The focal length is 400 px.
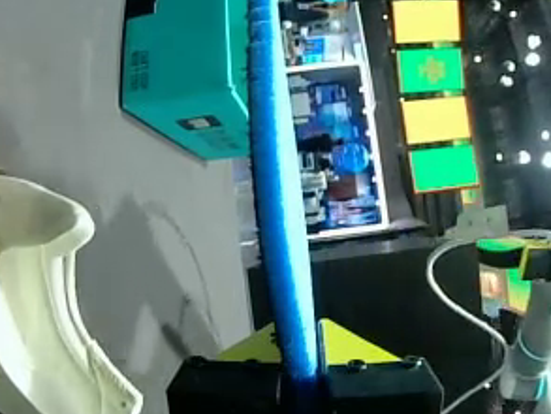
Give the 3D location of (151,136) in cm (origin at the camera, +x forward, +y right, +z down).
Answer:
(54.5, -17.9, -9.8)

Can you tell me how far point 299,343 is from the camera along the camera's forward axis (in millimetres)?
80

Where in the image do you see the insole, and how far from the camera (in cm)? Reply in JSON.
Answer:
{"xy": [283, 200], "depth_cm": 7.5}

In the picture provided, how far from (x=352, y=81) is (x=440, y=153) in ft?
6.94

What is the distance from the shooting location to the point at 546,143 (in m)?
4.92

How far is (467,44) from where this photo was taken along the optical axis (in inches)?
259.44

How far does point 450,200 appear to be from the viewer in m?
6.92

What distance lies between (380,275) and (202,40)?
1967 millimetres

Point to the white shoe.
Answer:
(0, 369)

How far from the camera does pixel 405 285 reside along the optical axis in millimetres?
2188

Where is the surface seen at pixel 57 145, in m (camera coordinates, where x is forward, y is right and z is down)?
(0.322, -0.201, -0.051)

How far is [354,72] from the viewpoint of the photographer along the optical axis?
6609 millimetres

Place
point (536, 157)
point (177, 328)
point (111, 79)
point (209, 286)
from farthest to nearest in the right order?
point (536, 157)
point (209, 286)
point (177, 328)
point (111, 79)

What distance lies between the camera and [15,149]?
26.5 cm

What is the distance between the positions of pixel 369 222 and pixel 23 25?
6.59 metres

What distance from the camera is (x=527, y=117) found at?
5.28 m

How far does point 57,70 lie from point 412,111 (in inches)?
284.49

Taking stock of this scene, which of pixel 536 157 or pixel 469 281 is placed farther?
pixel 536 157

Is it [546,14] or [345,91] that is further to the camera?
[345,91]
